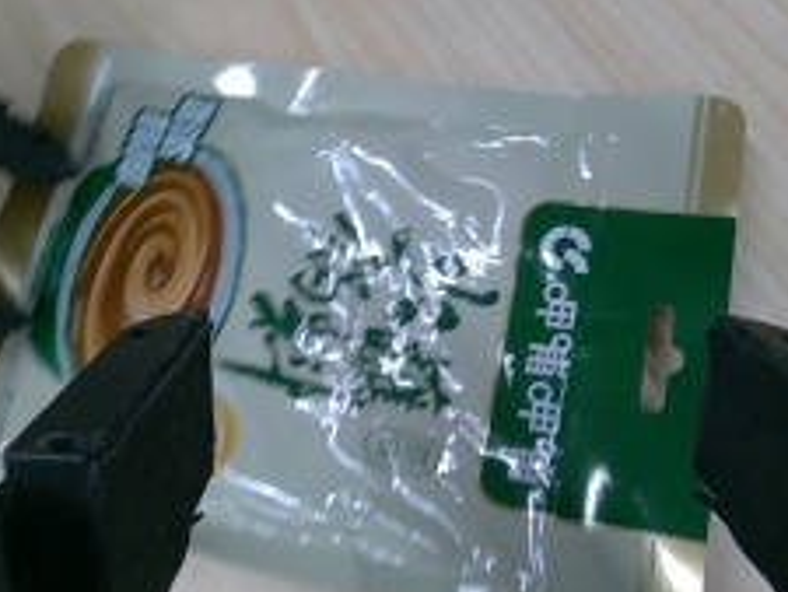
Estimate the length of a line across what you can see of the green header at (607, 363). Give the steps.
Real size ~ 7.3 cm
Edge pixels: (592, 520), (622, 210)
Apparent size = sqrt((622 - 592)**2 + (520 - 210)**2) = 311 px
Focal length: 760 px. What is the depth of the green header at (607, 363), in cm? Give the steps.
Depth = focal length * real size / apparent size = 760 * 7.3 / 311 = 17.8 cm
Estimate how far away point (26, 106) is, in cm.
22.3
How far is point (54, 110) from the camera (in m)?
0.216
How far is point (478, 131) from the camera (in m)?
0.200
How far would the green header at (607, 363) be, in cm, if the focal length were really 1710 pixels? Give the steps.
Depth = focal length * real size / apparent size = 1710 * 7.3 / 311 = 40.1 cm
